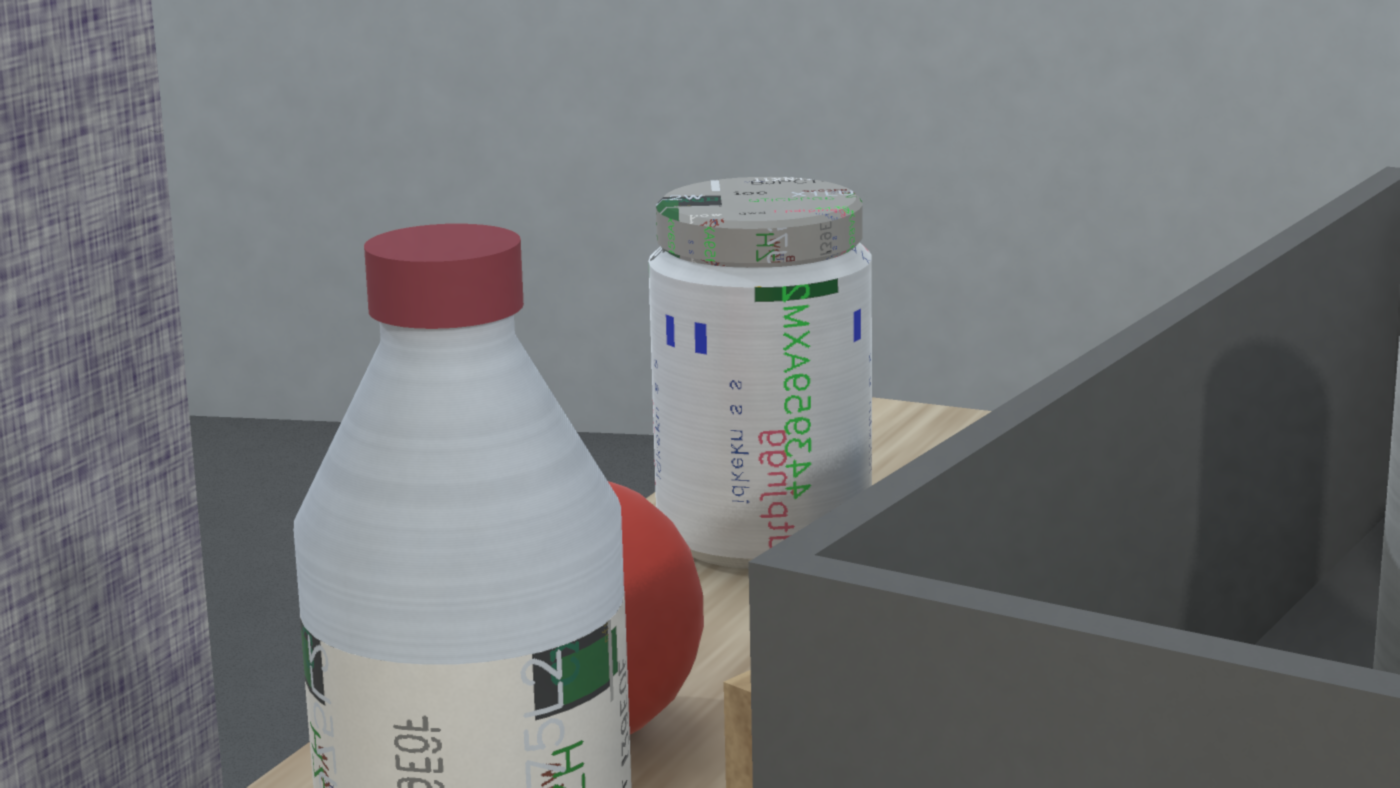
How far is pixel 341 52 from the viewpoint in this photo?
3040 mm

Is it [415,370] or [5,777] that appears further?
[5,777]

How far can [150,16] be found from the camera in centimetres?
108.1

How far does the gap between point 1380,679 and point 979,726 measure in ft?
0.252

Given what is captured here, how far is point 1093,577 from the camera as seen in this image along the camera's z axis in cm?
60.9

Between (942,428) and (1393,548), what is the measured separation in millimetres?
366

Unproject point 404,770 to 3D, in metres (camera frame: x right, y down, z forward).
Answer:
(-0.057, 0.072, 0.470)

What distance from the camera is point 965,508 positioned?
1.769ft

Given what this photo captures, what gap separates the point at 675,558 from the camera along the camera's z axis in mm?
658

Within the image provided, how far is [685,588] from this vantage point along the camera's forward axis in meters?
0.658

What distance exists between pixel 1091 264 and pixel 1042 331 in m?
0.102

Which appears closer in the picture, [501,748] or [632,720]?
[501,748]

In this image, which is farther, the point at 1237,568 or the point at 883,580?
the point at 1237,568

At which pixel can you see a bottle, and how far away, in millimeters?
(460, 548), 458 millimeters

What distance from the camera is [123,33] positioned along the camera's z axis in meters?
1.065

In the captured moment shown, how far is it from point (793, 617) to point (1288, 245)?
0.939ft

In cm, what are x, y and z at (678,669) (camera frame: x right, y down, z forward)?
(-0.6, 7.4, 65.7)

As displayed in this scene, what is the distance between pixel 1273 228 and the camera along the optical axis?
9.438 feet
